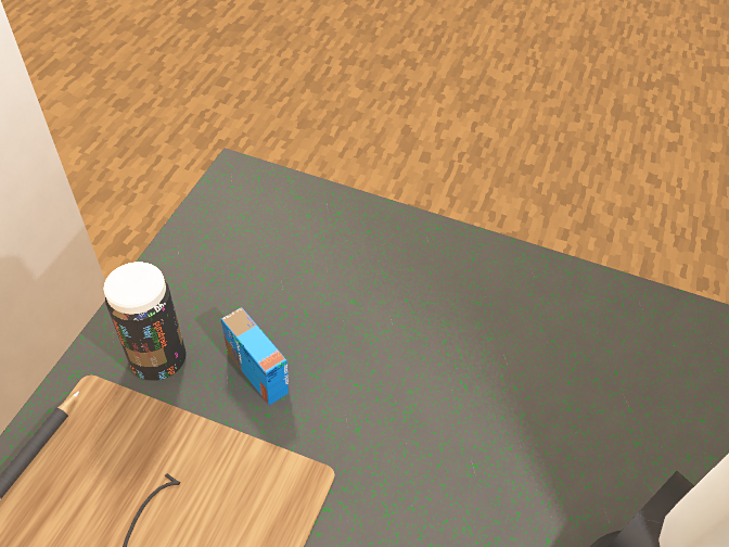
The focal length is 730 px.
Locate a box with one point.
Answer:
(256, 355)

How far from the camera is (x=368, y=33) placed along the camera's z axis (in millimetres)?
2787

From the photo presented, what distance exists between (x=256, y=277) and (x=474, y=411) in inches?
13.00

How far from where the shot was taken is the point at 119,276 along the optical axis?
76.1 centimetres

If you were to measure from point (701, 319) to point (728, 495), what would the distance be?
21.34 inches

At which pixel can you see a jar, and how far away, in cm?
(145, 320), 75.8 cm

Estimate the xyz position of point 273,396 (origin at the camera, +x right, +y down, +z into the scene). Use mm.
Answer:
(-103, 140, 831)

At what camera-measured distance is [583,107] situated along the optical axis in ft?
8.430

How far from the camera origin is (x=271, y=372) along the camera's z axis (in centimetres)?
79.0

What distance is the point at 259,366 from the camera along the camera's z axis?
0.788 meters

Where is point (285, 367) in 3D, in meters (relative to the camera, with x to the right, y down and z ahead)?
(-0.086, 0.103, 0.803)

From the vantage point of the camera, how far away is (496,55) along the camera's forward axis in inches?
107.88

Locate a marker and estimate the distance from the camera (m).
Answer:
(26, 455), 0.772 m

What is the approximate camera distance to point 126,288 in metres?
0.752

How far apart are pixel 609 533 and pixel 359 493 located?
0.855 ft

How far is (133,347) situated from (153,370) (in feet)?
0.155

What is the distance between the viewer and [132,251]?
205.9cm
